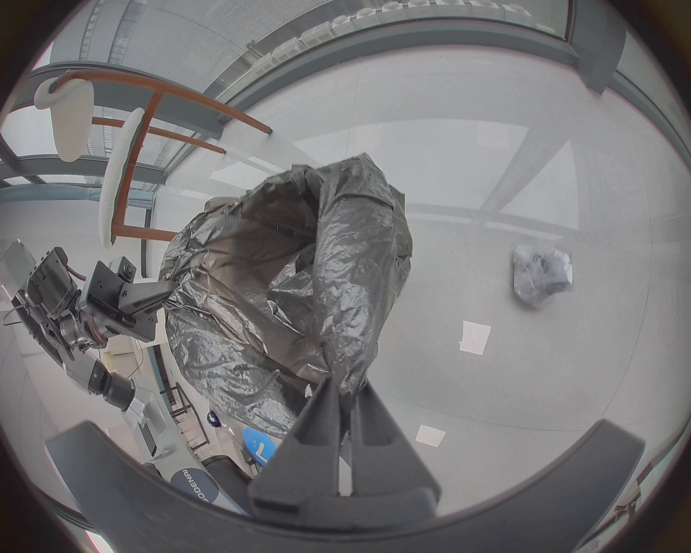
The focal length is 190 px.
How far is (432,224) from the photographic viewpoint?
318 mm

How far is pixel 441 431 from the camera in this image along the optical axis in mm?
319

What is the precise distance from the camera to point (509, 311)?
257 millimetres

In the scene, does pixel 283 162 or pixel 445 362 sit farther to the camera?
pixel 283 162

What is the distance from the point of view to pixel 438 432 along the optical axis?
0.323m

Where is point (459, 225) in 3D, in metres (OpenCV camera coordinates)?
(0.209, -0.095, 0.293)

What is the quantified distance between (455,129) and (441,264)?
27.4 centimetres

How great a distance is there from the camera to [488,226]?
267 mm

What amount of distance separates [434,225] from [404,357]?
0.272 metres

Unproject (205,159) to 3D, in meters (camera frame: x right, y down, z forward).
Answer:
(-0.782, -0.671, 0.776)

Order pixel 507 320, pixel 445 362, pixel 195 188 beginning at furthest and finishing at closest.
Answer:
1. pixel 195 188
2. pixel 445 362
3. pixel 507 320

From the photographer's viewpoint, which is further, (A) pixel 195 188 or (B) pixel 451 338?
(A) pixel 195 188

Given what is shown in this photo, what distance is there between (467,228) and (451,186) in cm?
8.3

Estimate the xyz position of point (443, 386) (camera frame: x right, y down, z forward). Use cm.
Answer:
(20.6, 22.5, 32.1)

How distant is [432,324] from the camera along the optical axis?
33.2 cm

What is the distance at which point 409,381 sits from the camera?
356 mm

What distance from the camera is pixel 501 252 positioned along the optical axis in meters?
0.259

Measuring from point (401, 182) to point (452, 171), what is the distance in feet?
0.340

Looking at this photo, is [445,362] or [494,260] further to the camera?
[445,362]

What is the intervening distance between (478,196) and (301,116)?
52.8cm

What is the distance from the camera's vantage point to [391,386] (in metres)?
0.377

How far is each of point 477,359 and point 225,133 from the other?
1.263 m

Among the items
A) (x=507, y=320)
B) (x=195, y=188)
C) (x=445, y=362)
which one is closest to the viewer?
(x=507, y=320)
